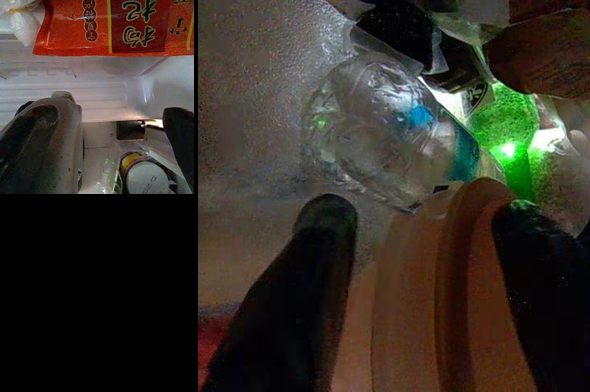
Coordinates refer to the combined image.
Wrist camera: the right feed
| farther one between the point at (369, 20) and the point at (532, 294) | point at (369, 20) |
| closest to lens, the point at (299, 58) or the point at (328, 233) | point at (328, 233) |
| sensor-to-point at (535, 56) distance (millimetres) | 206 |
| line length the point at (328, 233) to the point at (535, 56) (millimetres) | 190 |
